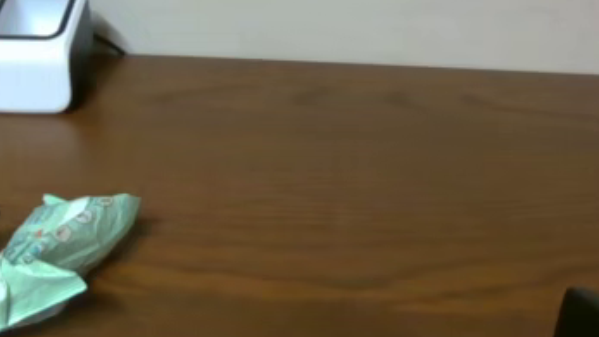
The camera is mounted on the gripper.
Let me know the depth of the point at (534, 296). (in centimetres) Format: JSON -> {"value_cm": 33.2}
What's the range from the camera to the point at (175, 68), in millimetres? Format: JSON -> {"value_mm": 563}
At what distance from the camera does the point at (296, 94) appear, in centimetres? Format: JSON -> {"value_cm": 52.8}
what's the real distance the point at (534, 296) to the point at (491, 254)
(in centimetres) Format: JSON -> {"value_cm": 3.6}
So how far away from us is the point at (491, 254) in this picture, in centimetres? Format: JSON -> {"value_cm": 35.9}
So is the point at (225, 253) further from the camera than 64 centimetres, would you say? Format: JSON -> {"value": false}
